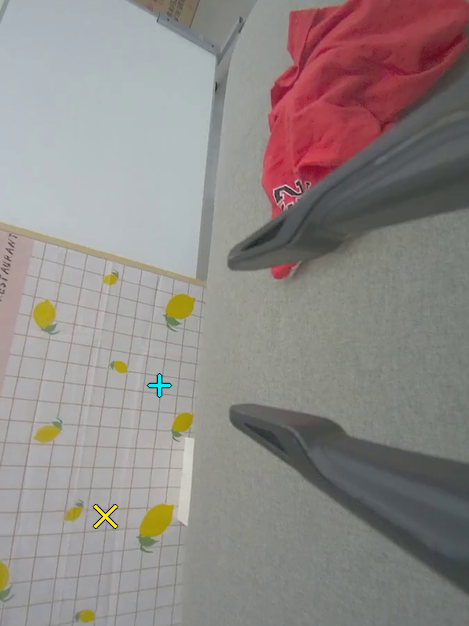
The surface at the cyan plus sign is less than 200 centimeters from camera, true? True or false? True.
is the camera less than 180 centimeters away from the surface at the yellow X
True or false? True.
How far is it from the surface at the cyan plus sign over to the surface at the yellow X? 34.8 centimeters.
